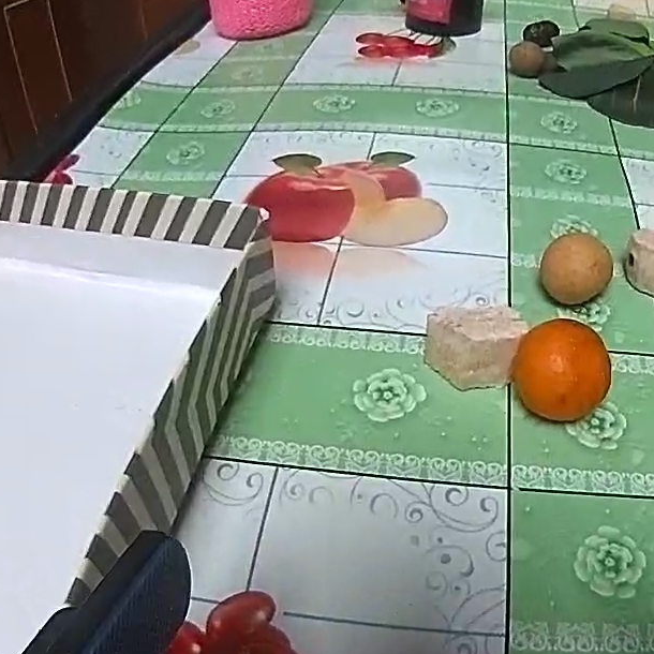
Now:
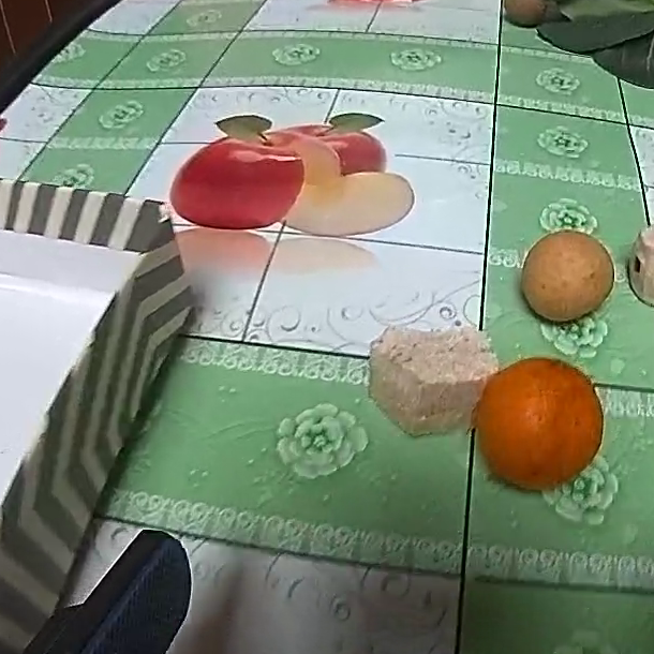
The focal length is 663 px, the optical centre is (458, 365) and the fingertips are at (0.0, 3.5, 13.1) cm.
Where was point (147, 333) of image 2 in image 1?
[251, 308]
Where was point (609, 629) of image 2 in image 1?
[627, 525]
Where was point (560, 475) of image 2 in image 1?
[580, 409]
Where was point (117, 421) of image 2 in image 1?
[225, 380]
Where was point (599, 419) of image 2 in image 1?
[608, 369]
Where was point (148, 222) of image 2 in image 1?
[248, 223]
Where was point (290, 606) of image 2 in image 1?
[372, 513]
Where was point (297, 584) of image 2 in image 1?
[377, 498]
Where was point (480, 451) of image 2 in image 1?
[516, 395]
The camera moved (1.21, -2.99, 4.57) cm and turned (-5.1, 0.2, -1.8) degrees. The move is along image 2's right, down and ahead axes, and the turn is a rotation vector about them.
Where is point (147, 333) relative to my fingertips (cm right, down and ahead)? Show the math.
Match in image 1: (251, 308)
Lens distortion: too large to triangulate
Depth ≈ 15.1 cm
Right of the camera ≈ -7.7 cm
Down from the camera ≈ -0.8 cm
Offset = (right, down, depth) − fingertips = (-7.7, -0.8, 15.1) − (0.0, 3.5, 13.1) = (-7.7, -4.3, 2.0) cm
If I closed now, would that point be between the fingertips? no
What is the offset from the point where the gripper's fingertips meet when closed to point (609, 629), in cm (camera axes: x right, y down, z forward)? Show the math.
Match in image 1: (627, 525)
Lens distortion: too large to triangulate
Depth ≈ 14.1 cm
Right of the camera ≈ 3.5 cm
Down from the camera ≈ 6.1 cm
Offset = (right, down, depth) − fingertips = (3.5, 6.1, 14.1) − (0.0, 3.5, 13.1) = (3.5, 2.6, 1.0) cm
If I closed now, would that point be between the fingertips? no
